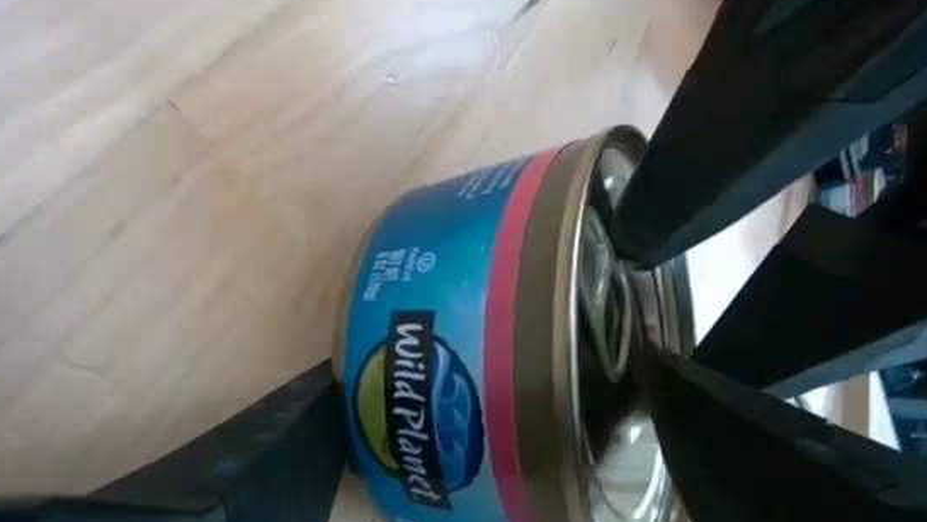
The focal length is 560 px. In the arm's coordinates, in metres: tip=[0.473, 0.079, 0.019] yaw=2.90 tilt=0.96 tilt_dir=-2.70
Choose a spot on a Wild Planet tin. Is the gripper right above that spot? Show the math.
Wild Planet tin: pixel (482, 388)
Going straight down, the gripper lands at: (491, 390)
Error right in the picture ≈ -0.025 m
Error up in the picture ≈ 0.000 m
Picture right, in the arm's axes = (cos(yaw), sin(yaw)) = (cos(2.90), sin(2.90)) = (-0.971, 0.239)
Picture up, in the arm's axes = (-sin(yaw), cos(yaw)) = (-0.239, -0.971)
Move = error right · picture right + error up · picture up = -0.025 · (-0.971, 0.239) + 0.000 · (-0.239, -0.971) = (0.024, -0.006) m
Goal = tip + move = (0.473, 0.079) + (0.024, -0.006) = (0.497, 0.073) m
Distance to move = √(0.024² + (-0.006)²) = 0.025 m
Lined up (within 0.02 m)? 0.025 ≥ 0.02, so no
